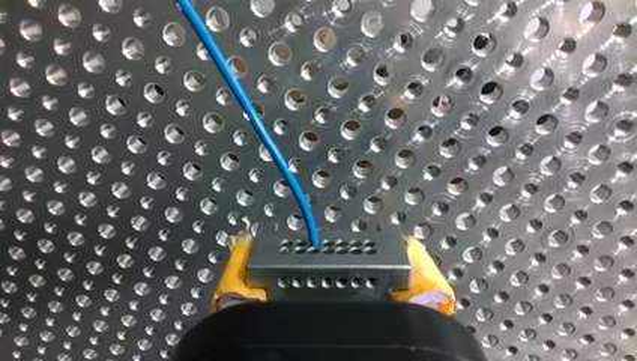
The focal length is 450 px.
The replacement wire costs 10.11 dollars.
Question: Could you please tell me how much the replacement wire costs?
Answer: 10.11 dollars.

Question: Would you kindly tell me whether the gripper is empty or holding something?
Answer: The gripper is holding something between its fingers.

Question: For the log: distance between the perforated bench @ (510, 151) and the spot at pixel (573, 298)? Say it as you would aloud.
Answer: Nine centimetres.

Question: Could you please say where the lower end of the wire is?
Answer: In a hole on top of the grey block.

Question: How far apart are the grey connector @ (331, 260) and the spot at pixel (105, 343) in real space, point to point? Say it as you would aloud.
Answer: Twenty-three centimetres.

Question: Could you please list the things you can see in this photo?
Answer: I can see a blue wire, a grey block with holes, a perforated metal surface, and a black gripper with yellow fingers.

Question: Is the gap between the camera and the grey connector @ (331, 260) smaller than 5 centimetres?
Answer: No.

